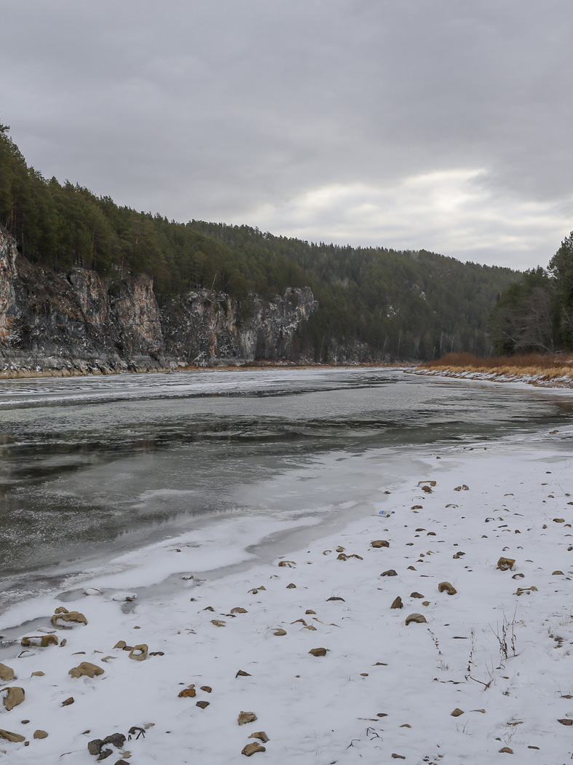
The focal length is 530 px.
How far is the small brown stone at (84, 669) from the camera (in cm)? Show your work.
Edges: (69, 670), (104, 670)
Physical size ≈ 24.5 cm
Apparent size = 104 - 69 = 35 px
Distance = focal length × physical size / apparent size = 530 × 24.5 / 35 = 371.0 cm
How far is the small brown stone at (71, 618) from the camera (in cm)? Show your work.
Edges: (50, 619), (87, 619)
Physical size ≈ 31.4 cm
Apparent size = 87 - 50 = 37 px
Distance = focal length × physical size / apparent size = 530 × 31.4 / 37 = 449.8 cm
